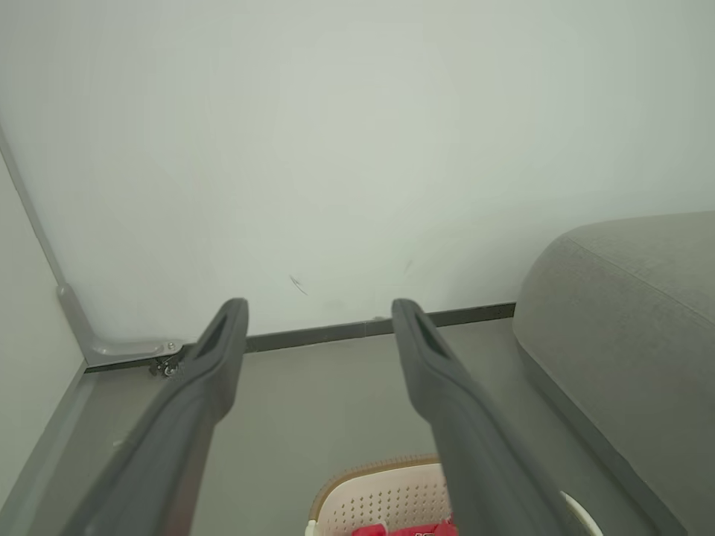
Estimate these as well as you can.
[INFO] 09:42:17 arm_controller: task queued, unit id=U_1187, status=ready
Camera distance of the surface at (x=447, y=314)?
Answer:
95.0 cm
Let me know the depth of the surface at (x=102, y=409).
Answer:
71.7 cm
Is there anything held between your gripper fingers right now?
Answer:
No, my gripper fingers are open and holding nothing.
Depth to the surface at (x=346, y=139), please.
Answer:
69.9 cm
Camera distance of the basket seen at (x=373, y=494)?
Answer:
47.1 cm
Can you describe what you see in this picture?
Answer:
Two grey gripper fingers reach over a grey floor towards a pale perforated basket with red items in it, with a white wall behind and a grey upholstered piece on the right.
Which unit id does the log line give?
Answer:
U_1187
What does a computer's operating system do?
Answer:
It manages the computer's hardware and lets other programs run on it.
